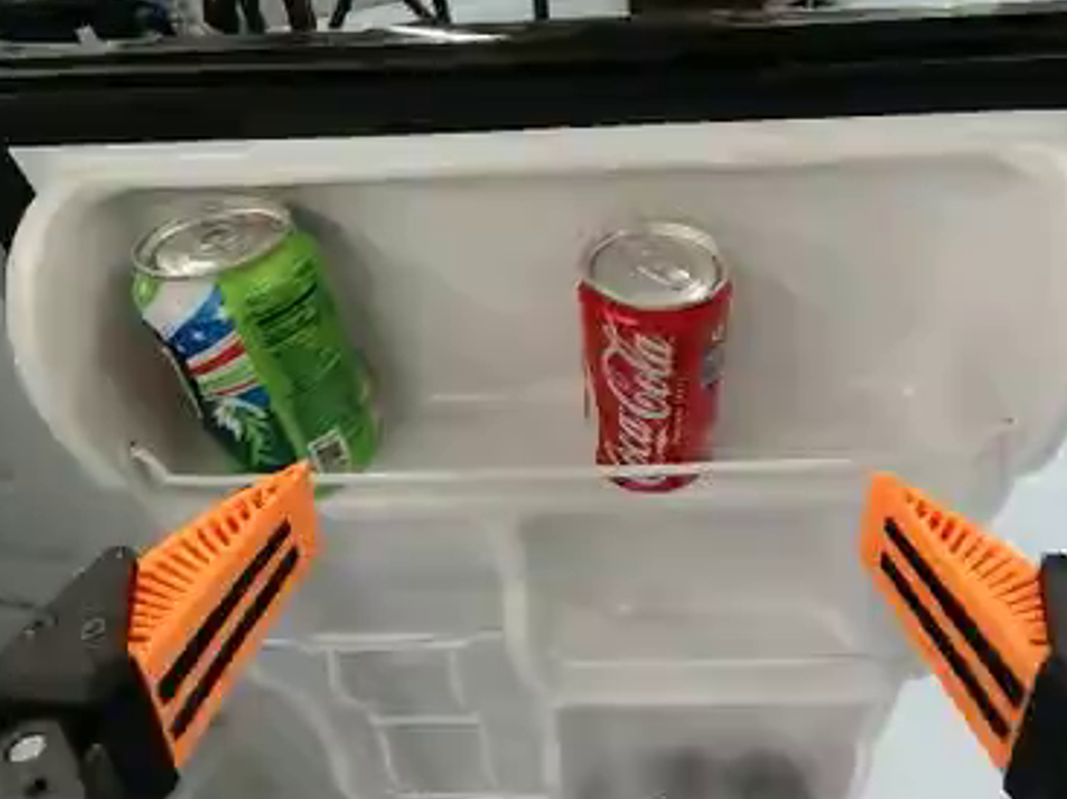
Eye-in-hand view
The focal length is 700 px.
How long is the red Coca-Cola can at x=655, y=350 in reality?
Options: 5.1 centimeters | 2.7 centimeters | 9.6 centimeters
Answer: 9.6 centimeters
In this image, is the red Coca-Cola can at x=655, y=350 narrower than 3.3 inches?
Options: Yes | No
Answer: Yes
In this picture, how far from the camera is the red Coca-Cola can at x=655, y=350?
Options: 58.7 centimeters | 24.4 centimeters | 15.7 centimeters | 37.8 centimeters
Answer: 24.4 centimeters
